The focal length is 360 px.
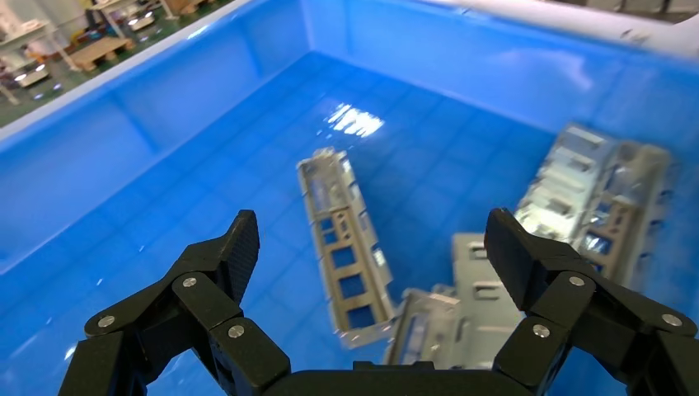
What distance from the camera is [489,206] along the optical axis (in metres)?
0.245

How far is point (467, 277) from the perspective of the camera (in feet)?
0.647

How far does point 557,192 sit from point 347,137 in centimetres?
16.3

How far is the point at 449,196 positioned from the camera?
0.835 ft

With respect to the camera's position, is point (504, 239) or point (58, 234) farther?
point (58, 234)

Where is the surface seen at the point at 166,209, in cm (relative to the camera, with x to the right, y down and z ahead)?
(-14.2, 0.6, 27.7)

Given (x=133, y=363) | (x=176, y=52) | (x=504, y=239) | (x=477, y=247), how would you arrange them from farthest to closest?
(x=176, y=52) > (x=477, y=247) > (x=504, y=239) > (x=133, y=363)

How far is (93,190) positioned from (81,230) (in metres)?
0.032

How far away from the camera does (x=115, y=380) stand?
0.076 m

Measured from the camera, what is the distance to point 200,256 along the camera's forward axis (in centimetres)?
12.0

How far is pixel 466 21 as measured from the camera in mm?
273

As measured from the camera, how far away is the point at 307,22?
37.7 cm

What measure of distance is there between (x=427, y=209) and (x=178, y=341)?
183 mm

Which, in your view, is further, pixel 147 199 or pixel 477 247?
pixel 147 199

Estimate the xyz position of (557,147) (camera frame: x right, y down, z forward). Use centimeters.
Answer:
(14.5, -3.9, 24.9)

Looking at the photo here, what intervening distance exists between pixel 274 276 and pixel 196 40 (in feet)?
0.675

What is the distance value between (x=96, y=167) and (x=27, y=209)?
0.051 metres

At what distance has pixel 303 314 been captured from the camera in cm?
21.4

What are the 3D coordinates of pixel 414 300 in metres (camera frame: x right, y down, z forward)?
(0.034, 0.053, 0.193)

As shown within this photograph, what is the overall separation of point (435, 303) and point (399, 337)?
1.03 inches

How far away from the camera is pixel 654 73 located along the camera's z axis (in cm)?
22.0

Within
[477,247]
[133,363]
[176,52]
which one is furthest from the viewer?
[176,52]
